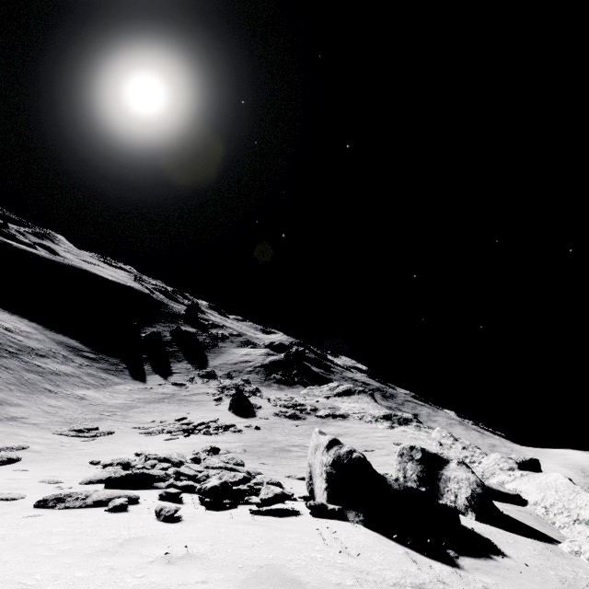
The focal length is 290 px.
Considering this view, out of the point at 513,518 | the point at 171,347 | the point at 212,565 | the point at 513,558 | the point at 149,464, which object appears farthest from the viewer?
the point at 171,347

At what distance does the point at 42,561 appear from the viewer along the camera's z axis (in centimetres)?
382

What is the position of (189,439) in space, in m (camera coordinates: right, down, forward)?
(-7.19, 9.89, 20.09)

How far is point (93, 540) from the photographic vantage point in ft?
15.2

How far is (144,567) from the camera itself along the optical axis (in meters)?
3.77

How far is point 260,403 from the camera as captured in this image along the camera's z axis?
3334 cm

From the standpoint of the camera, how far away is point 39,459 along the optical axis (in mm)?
14812

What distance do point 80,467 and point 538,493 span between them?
20.3 meters

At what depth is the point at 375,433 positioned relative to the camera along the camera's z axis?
80.4 feet

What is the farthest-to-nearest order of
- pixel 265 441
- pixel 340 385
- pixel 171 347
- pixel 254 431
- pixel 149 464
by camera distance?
pixel 171 347, pixel 340 385, pixel 254 431, pixel 265 441, pixel 149 464

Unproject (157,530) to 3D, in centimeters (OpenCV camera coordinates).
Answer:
(-243, 420, 524)

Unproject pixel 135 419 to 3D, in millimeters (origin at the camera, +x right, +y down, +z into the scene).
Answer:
(-14150, 11115, 26250)

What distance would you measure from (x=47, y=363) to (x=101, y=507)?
35.0 metres

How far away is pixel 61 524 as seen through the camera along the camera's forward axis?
17.9 feet

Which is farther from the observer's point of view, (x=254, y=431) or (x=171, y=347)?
(x=171, y=347)

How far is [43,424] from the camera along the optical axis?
20938 millimetres

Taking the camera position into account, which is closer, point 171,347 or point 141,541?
point 141,541

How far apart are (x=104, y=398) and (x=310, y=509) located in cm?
3108

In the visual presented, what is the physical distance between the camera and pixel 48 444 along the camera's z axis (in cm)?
1778

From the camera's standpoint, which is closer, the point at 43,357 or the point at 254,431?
the point at 254,431

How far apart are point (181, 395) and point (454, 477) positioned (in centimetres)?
3263

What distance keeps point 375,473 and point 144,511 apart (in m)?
5.45

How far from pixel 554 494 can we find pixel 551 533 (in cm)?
435
